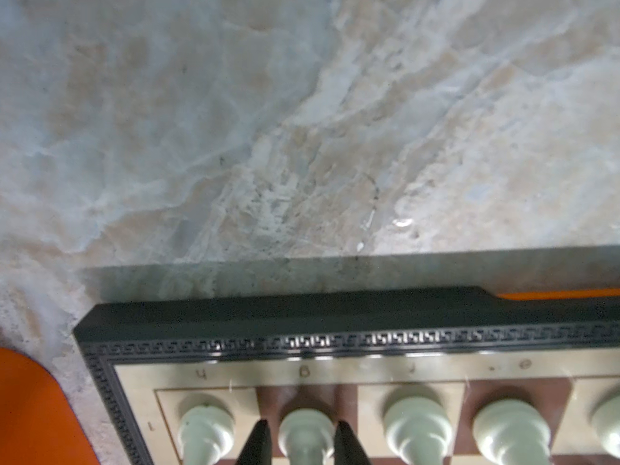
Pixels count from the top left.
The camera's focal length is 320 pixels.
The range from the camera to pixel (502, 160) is three inches.
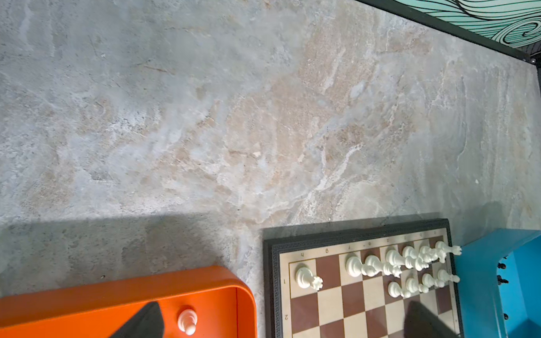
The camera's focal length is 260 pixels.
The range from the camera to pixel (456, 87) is eighteen inches.
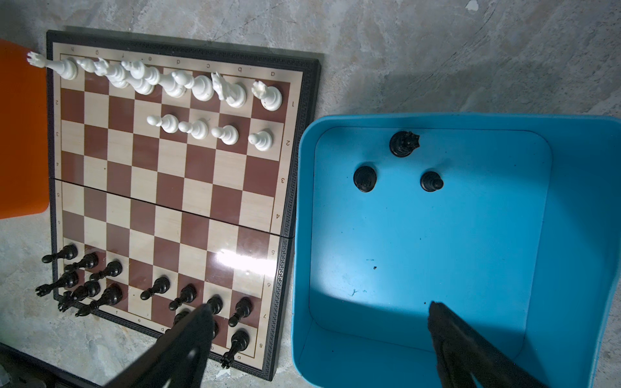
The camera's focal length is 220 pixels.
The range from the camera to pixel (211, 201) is eight inches.
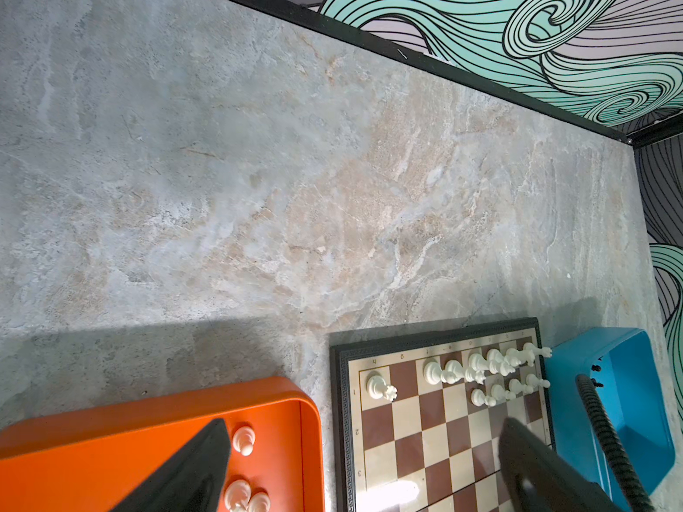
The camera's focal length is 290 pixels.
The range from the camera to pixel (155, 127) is nine inches.
